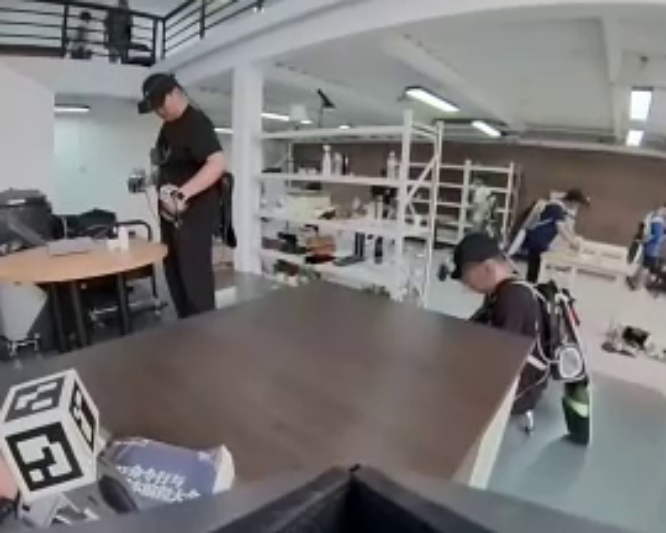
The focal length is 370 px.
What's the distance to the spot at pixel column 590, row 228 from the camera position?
Maybe 532 cm.
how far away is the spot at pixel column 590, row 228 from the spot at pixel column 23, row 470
I'd say 680 cm.
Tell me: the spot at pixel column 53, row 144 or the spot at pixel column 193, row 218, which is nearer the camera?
The spot at pixel column 193, row 218 is closer to the camera.
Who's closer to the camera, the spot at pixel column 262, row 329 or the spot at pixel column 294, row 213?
The spot at pixel column 262, row 329 is in front.
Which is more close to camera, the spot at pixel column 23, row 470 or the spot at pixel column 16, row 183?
The spot at pixel column 23, row 470, I think.
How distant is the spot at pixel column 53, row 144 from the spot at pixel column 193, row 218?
Best guess: 260 cm.
